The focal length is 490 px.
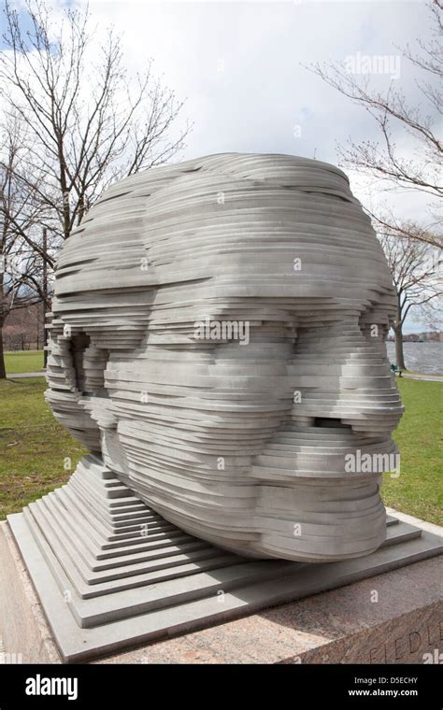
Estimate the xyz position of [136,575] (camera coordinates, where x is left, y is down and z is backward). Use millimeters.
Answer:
(784, 2040, -4512)

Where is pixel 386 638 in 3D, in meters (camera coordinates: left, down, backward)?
(-1.44, 2.47, -4.24)

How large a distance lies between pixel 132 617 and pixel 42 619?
0.88 meters

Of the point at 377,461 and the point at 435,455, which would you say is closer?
the point at 377,461

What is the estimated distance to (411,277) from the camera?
14.3 meters

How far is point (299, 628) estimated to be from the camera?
4.10m

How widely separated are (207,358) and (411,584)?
3.15 meters

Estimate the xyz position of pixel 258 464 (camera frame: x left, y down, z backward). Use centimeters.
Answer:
(-31, 92, -409)

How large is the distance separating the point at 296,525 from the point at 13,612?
9.94 feet

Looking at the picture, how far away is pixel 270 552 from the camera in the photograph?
13.9ft

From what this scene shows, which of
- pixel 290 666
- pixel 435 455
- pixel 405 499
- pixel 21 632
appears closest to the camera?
pixel 290 666

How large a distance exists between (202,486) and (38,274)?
48.8 ft

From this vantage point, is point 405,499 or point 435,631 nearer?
point 435,631

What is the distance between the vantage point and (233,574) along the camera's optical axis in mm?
4625

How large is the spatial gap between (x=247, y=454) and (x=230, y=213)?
2081mm

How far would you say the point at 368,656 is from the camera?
13.6ft

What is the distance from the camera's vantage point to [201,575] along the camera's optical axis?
4.59 m

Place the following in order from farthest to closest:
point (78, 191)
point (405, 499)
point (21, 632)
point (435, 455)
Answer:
point (78, 191)
point (435, 455)
point (405, 499)
point (21, 632)

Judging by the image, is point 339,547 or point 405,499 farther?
point 405,499

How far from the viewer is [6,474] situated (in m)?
10.2

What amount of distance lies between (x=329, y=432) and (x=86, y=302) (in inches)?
110

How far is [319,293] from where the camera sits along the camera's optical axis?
405cm

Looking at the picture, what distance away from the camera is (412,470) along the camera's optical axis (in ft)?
35.1
